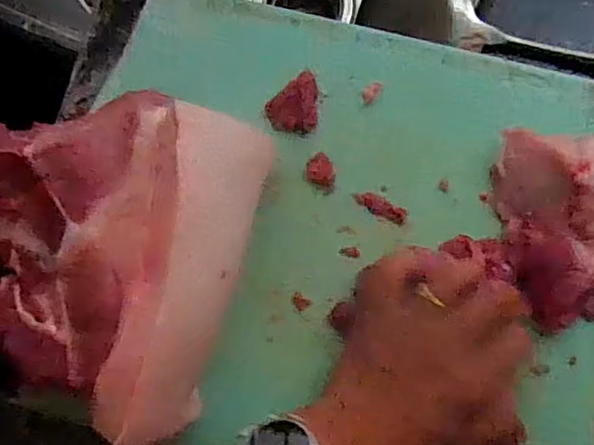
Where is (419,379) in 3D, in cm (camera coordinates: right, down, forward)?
(6.4, 8.2, 30.6)

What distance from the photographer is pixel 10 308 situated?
1.060 ft

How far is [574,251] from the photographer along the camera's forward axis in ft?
1.133

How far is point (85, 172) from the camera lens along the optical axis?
0.320 meters

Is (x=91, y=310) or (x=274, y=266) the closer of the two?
(x=91, y=310)

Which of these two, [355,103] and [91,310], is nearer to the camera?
[91,310]

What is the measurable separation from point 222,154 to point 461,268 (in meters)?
0.149

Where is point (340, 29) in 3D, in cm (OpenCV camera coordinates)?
(3.0, -13.2, 39.9)

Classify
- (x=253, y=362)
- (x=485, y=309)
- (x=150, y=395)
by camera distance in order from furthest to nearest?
(x=253, y=362), (x=485, y=309), (x=150, y=395)

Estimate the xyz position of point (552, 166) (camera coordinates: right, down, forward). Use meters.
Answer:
(0.154, -0.034, 0.347)

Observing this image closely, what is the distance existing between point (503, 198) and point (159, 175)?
0.694 feet

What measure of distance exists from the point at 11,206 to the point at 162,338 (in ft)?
0.377

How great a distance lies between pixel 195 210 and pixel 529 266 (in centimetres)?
20.4

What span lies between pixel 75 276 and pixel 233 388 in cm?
12.0

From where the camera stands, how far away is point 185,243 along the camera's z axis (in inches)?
11.84

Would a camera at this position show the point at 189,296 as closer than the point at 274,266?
Yes

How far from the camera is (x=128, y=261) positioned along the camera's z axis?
0.304 m

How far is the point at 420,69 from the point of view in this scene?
38.7 cm

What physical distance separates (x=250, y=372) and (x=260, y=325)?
29 mm

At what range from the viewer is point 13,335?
0.314 metres

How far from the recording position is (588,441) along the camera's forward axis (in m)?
0.356

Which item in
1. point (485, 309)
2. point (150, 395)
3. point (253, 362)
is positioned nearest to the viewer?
point (150, 395)

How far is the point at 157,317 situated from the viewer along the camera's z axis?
0.949 feet
